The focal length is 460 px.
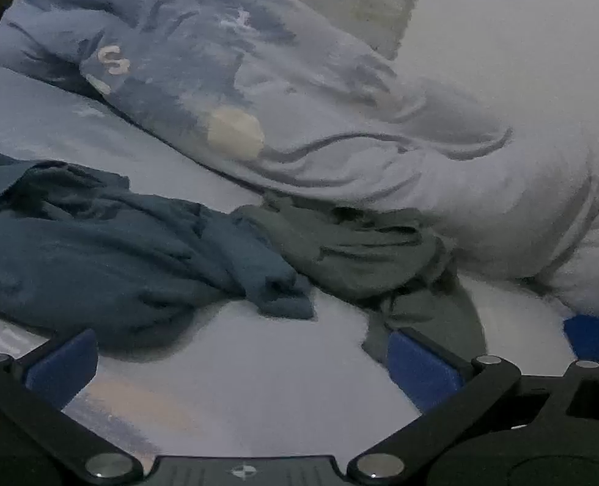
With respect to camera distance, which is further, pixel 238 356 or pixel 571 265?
pixel 571 265

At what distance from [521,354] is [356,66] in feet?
1.925

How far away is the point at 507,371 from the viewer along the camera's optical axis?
0.301 ft

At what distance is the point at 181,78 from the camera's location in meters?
0.618

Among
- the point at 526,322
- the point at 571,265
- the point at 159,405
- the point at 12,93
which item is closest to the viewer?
the point at 159,405

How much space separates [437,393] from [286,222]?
42.2cm

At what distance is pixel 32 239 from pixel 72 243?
0.033 meters

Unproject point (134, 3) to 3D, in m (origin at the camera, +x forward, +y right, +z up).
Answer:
(0.619, -0.251, 0.375)

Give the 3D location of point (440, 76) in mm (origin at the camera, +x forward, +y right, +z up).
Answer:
(1168, 398, 449)

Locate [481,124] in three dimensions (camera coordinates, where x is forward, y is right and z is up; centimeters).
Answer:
(91.7, 39.8, 24.9)

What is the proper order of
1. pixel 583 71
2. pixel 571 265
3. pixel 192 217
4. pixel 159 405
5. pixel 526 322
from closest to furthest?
pixel 159 405 → pixel 192 217 → pixel 526 322 → pixel 571 265 → pixel 583 71

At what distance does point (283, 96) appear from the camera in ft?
2.193

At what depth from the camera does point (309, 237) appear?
0.529 meters

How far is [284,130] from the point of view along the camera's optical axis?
0.641 metres

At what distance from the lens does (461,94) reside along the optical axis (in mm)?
950

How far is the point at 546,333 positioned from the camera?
0.725 meters

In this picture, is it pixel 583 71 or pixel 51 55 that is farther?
pixel 583 71

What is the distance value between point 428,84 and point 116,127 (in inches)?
24.53

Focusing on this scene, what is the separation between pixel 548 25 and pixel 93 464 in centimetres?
142.4

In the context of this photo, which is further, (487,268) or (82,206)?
(487,268)

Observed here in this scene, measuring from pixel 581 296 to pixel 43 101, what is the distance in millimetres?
1062

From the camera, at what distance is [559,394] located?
7.9cm

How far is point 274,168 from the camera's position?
635 mm
